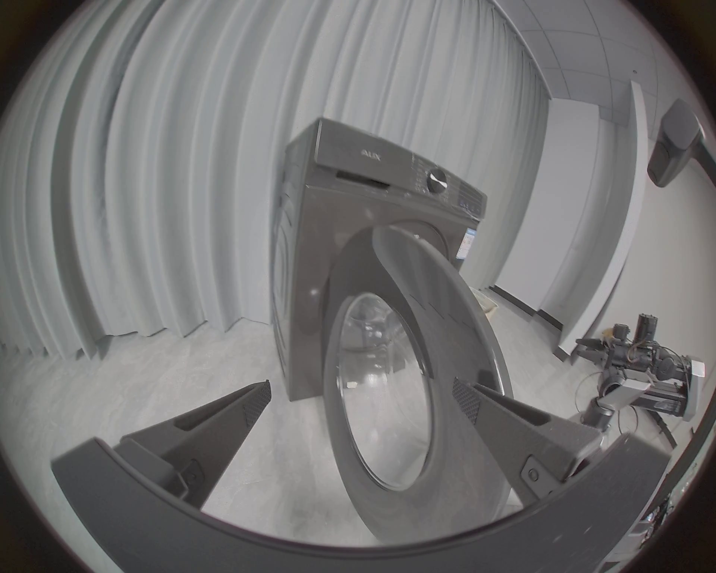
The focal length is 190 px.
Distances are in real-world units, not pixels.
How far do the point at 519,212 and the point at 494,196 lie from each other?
0.776 metres

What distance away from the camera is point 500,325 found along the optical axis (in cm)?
159.7

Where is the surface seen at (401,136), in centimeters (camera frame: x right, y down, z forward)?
(21.9, -73.1, 78.8)

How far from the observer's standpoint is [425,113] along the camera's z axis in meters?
0.752

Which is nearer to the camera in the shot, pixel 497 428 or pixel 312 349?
pixel 497 428

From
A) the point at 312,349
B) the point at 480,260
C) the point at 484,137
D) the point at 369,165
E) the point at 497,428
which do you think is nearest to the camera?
the point at 497,428

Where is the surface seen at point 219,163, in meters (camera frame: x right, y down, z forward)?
(-0.490, -0.437, 0.530)

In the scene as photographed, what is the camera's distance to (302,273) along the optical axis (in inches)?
15.61

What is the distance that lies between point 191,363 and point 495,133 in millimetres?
2362

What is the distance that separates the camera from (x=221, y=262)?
2.323ft

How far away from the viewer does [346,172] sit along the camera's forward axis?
12.68 inches

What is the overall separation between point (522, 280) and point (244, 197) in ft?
9.890

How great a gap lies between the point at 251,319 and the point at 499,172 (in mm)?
2167

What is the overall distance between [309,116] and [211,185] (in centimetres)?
45.0

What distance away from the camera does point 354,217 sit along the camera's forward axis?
38.3 cm

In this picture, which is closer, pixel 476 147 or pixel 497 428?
pixel 497 428

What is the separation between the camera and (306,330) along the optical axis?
0.480 m

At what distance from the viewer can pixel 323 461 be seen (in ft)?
1.585

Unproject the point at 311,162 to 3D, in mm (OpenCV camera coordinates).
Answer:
(-77, -211, 293)

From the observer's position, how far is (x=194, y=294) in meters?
0.742

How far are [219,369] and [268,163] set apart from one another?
84.9 cm

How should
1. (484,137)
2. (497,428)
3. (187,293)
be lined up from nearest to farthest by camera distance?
(497,428), (187,293), (484,137)
